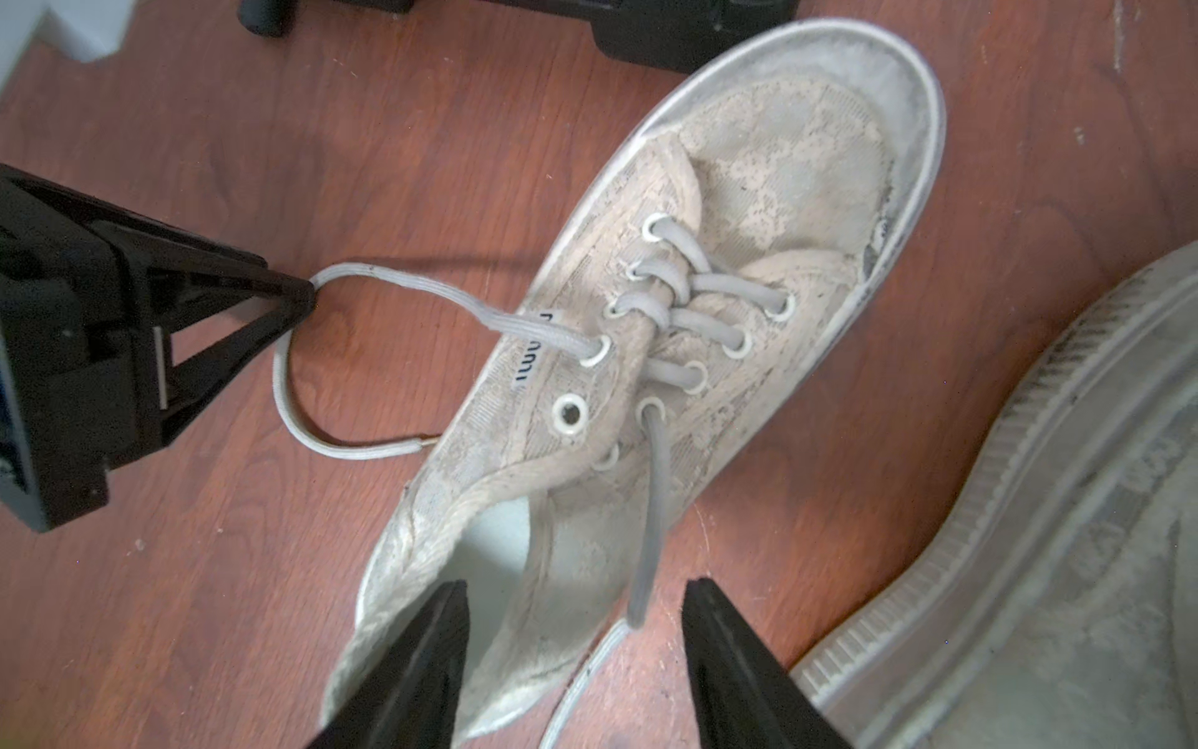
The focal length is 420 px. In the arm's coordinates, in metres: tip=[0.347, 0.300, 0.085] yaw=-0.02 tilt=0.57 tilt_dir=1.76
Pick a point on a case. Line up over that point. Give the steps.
Case: pixel (661, 39)
Going straight down, the gripper lands at: (605, 521)
Gap right in the image ≈ 0.021 m
Gap up in the image ≈ 0.164 m
Image right, in the arm's axes = (cos(yaw), sin(yaw)) = (cos(-0.02), sin(-0.02)) = (1.000, -0.020)
Image up, in the arm's axes = (-sin(yaw), cos(yaw)) = (0.020, 1.000)
Move = gap right * image right + gap up * image up = 0.021 * (1.000, -0.020) + 0.164 * (0.020, 1.000) = (0.024, 0.164) m
Goal = tip + move = (0.347, 0.300) + (0.024, 0.164) = (0.371, 0.464) m
Length of the move = sqrt(0.024^2 + 0.164^2) = 0.166 m
Lined up already (within 0.02 m)? 0.166 >= 0.02, so no
